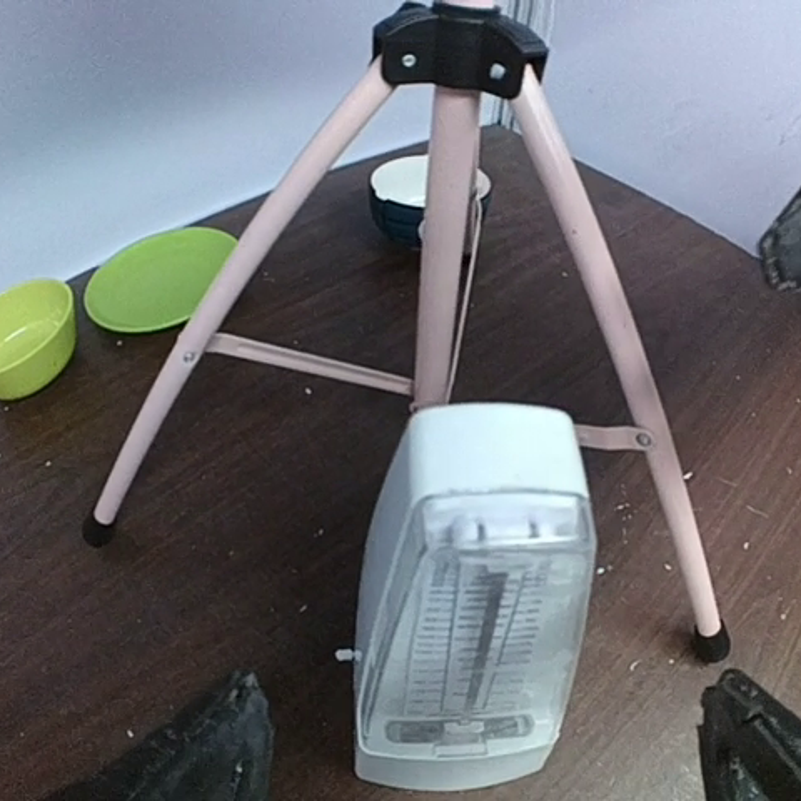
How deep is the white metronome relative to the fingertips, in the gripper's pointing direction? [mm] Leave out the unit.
26
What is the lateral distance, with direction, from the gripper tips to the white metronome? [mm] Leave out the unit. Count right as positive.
-2
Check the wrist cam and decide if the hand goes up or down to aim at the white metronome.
up
